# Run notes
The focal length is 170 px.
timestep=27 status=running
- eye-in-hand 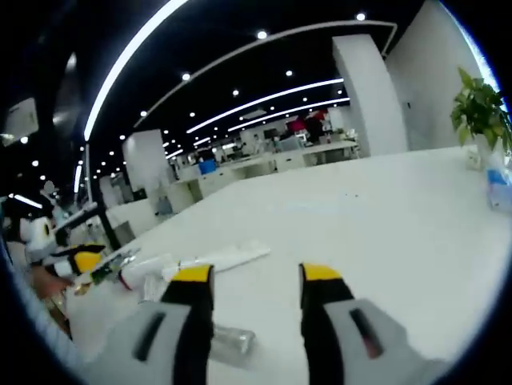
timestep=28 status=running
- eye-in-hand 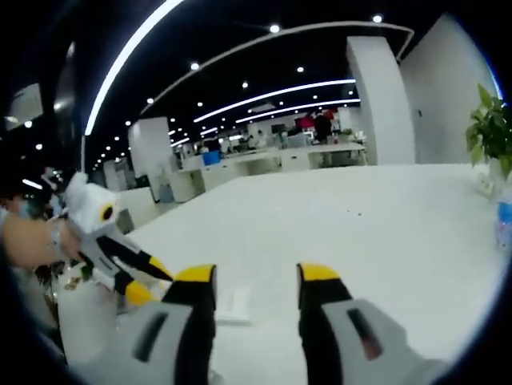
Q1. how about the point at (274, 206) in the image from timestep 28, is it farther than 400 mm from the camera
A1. yes

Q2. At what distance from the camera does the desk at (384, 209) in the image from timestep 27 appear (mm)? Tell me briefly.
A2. 279 mm or so.

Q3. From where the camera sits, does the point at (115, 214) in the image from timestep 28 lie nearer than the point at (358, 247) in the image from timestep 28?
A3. yes

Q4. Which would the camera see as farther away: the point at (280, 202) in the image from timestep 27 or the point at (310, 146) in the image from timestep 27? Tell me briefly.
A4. The point at (310, 146) in the image from timestep 27 lies farther out.

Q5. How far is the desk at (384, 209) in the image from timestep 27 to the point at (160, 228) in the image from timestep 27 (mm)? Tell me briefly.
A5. I'd say 709 mm.

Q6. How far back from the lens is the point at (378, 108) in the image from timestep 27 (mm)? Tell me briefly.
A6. 1637 mm or so.

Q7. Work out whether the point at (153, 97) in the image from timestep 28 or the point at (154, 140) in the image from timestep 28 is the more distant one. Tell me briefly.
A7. The more distant is the point at (154, 140) in the image from timestep 28.

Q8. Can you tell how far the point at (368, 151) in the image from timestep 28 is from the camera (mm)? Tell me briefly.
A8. Its depth is about 2177 mm.

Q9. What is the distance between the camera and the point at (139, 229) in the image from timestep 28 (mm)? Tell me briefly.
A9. Looks like 513 mm.

